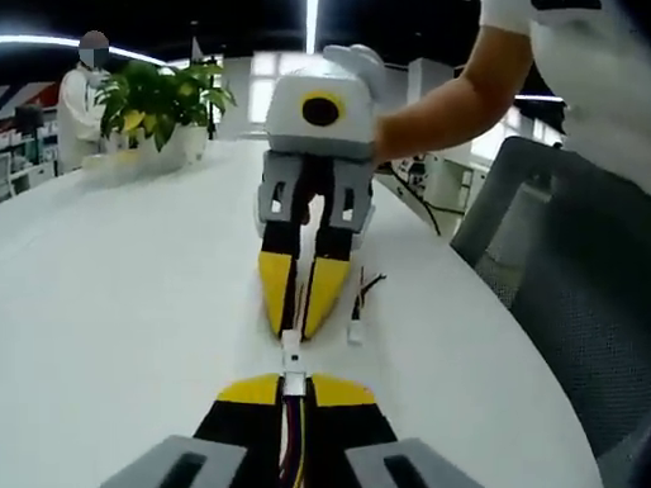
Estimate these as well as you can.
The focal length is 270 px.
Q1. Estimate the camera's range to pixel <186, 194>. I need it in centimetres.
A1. 41.1 cm.

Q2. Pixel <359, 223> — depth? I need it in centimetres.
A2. 17.1 cm.

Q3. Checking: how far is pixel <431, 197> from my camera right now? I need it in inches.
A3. 128.8 in.

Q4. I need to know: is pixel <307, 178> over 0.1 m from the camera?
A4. Yes.

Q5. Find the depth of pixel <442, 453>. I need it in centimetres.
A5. 9.0 cm.

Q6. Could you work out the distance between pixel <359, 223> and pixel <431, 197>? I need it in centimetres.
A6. 343.8 cm.

